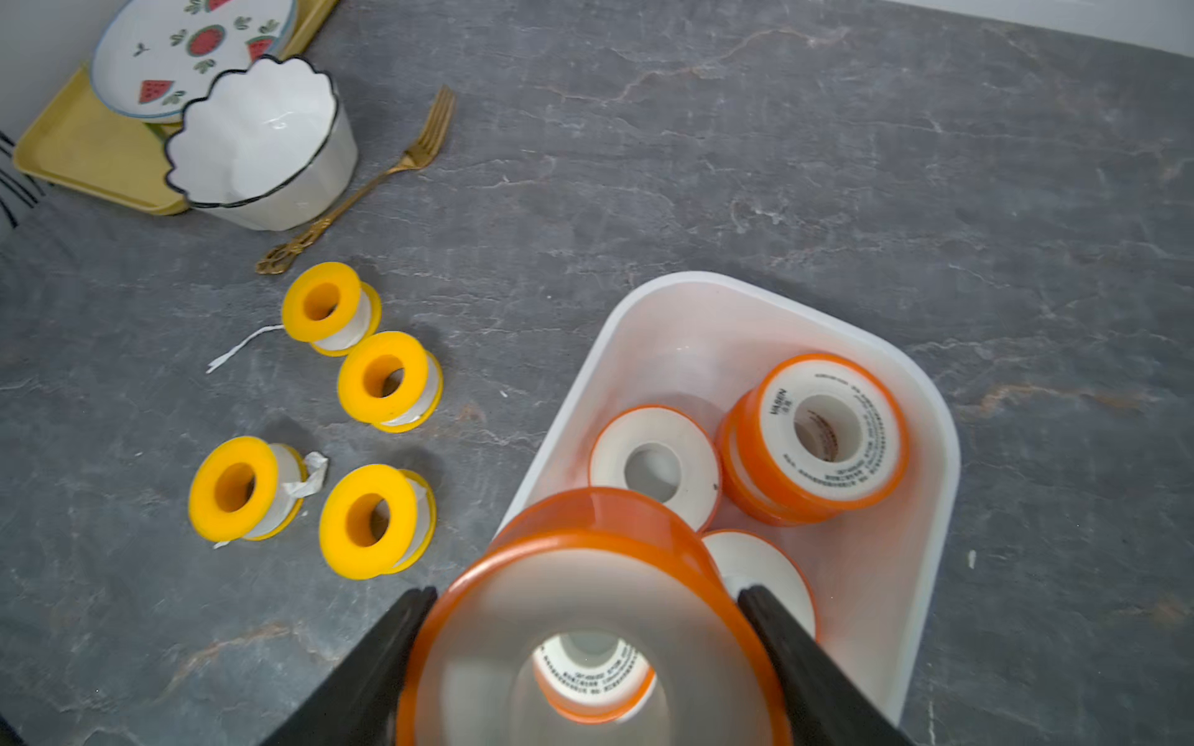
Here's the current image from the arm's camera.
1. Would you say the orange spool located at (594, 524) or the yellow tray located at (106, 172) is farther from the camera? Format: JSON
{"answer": "yellow tray"}
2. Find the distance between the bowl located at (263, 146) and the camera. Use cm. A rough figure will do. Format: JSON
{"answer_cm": 36}
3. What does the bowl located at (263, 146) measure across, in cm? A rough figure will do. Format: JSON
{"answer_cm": 14}
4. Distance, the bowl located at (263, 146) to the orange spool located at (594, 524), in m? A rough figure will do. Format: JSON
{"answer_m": 0.45}
